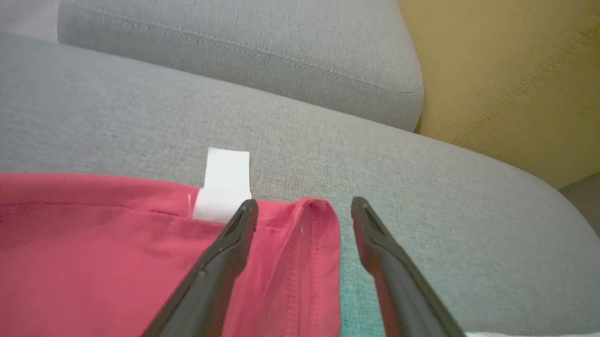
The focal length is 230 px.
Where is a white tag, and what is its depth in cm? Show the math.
Location: (223, 193)
Endpoints: (204, 182), (249, 190)
Span in the image = sqrt((249 - 204)^2 + (190 - 182)^2) = 46 px
True span: about 2.6 cm
Distance from the camera = focal length * true span / span in the image = 230 * 2.6 / 46 = 13.0 cm
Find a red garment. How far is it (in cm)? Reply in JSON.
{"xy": [105, 241], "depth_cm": 10.1}
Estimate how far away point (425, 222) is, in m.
0.163
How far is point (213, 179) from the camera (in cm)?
13.5
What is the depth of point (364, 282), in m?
0.125
